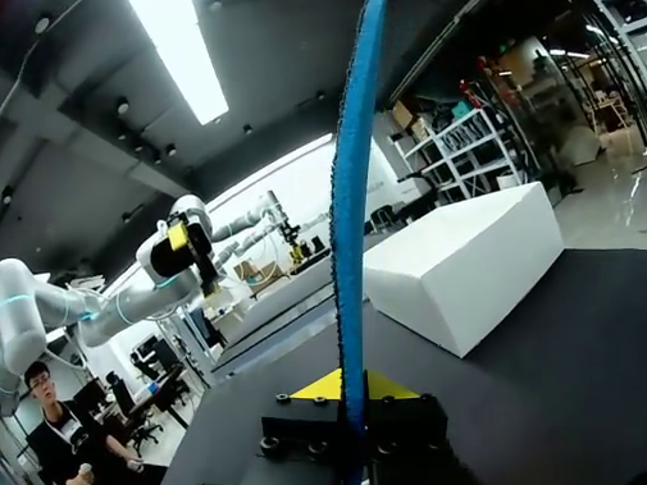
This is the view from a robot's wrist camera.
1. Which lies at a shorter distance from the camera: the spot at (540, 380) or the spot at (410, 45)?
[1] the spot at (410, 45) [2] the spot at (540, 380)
[2]
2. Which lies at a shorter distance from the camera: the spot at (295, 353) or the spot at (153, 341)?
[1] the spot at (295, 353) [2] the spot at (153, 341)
[1]
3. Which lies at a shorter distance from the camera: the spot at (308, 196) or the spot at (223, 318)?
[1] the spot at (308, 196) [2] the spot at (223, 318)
[2]
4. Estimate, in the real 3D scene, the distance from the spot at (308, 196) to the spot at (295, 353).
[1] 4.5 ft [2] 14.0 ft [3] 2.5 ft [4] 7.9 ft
[2]
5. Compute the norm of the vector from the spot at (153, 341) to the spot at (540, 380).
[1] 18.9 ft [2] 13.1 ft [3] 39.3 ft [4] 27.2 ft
[1]
